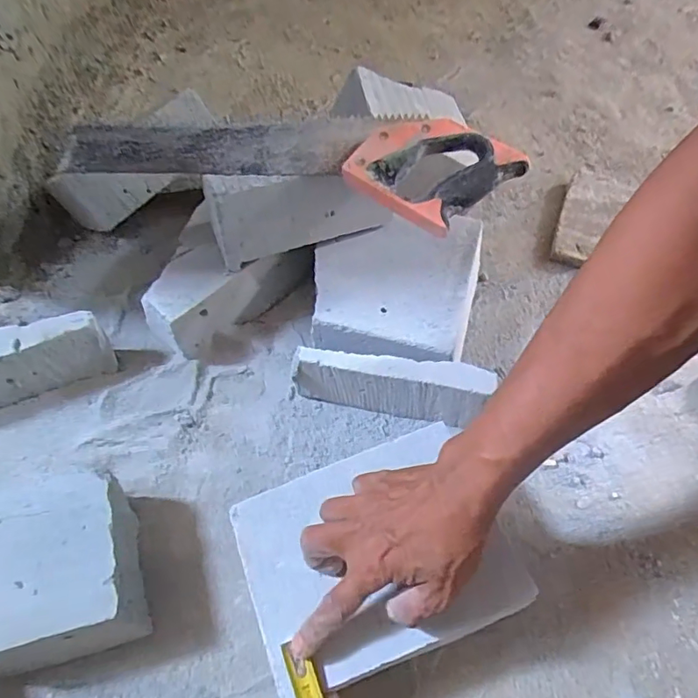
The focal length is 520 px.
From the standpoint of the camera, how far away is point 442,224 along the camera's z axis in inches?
18.68

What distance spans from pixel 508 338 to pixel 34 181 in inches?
25.55

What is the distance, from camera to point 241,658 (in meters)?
0.429

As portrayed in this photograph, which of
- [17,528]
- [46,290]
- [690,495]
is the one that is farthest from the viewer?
[46,290]

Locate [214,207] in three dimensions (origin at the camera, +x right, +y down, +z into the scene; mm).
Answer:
(-132, -139, 512)

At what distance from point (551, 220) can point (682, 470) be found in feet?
1.228

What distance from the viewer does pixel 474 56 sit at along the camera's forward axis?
97.0cm

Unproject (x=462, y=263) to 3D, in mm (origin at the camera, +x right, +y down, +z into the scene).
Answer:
(128, -96, 584)

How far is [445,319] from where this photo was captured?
0.535 metres

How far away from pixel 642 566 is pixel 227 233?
505 mm

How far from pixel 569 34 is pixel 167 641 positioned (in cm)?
117.8

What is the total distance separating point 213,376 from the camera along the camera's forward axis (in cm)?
58.3

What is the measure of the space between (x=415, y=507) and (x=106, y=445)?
0.343 m

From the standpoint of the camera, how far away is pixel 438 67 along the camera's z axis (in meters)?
0.950

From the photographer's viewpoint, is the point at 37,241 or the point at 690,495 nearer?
the point at 690,495

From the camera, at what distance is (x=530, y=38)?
100.4 centimetres

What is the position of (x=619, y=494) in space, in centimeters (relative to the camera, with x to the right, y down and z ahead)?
(26.5, 14.2, 51.0)

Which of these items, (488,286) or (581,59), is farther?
(581,59)

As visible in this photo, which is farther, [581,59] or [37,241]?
[581,59]

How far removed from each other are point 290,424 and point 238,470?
0.230 ft

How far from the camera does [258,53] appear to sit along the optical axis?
984 mm

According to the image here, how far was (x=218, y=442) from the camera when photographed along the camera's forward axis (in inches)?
21.42

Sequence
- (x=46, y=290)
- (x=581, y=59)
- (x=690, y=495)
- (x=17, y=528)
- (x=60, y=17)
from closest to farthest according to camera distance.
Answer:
(x=17, y=528), (x=690, y=495), (x=46, y=290), (x=60, y=17), (x=581, y=59)
